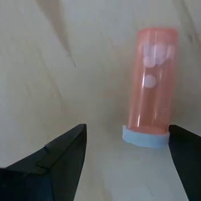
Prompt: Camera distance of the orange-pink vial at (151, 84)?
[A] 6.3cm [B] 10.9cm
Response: [B]

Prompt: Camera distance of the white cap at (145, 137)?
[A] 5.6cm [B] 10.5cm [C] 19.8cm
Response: [B]

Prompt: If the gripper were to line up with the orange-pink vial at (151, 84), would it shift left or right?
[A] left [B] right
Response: [B]

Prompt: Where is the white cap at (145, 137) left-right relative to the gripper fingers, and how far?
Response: 0.8cm to the right

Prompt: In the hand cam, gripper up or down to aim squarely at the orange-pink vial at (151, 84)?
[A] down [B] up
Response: [B]

